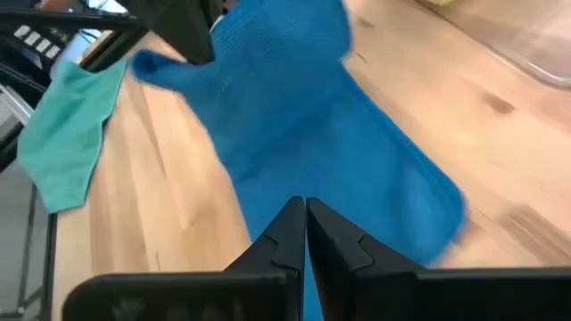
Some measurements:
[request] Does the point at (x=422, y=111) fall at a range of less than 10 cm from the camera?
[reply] no
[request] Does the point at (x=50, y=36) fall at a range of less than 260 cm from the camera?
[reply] yes
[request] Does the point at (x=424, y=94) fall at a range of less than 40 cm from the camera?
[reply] yes
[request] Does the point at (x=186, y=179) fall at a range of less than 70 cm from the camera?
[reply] yes
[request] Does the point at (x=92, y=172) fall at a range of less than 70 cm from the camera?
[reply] yes
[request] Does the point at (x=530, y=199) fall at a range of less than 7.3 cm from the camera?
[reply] no
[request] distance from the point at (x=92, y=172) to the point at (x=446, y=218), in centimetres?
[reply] around 42.9 cm
